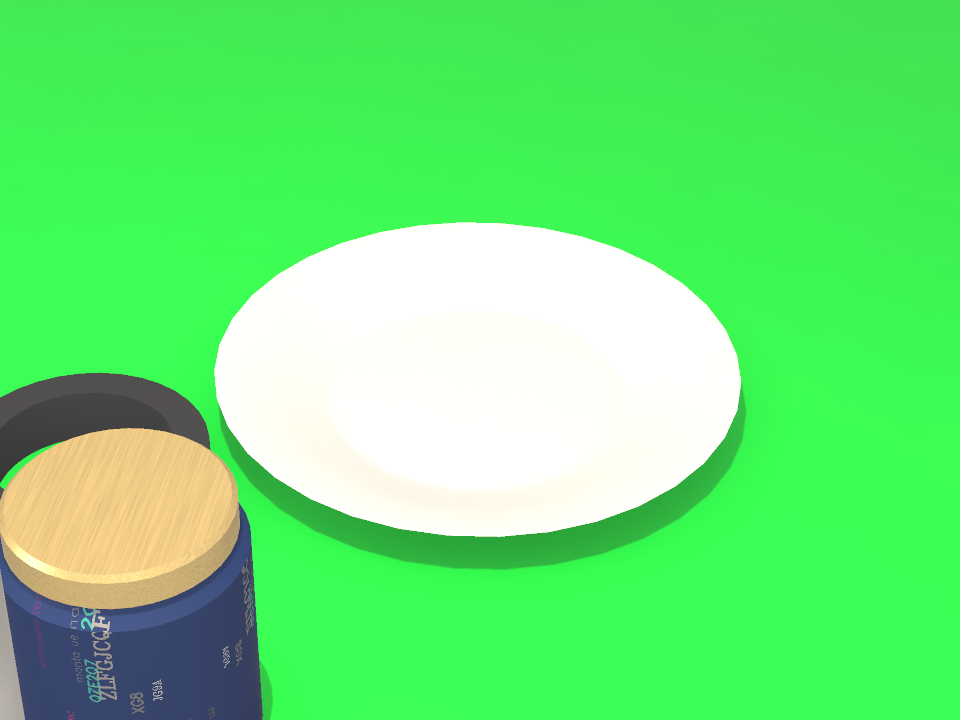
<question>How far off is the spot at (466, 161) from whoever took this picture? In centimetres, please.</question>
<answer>107.3 cm.</answer>
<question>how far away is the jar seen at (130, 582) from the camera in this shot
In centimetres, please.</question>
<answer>64.7 cm.</answer>
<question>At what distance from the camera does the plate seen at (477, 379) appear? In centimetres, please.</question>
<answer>91.2 cm.</answer>
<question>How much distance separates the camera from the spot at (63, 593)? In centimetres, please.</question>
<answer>65.2 cm.</answer>
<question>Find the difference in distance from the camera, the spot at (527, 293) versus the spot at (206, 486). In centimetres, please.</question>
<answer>27.8 cm.</answer>
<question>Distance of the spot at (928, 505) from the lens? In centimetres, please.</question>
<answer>85.3 cm.</answer>
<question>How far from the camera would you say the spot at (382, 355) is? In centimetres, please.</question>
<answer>92.5 cm.</answer>
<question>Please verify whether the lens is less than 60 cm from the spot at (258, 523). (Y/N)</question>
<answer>N.</answer>
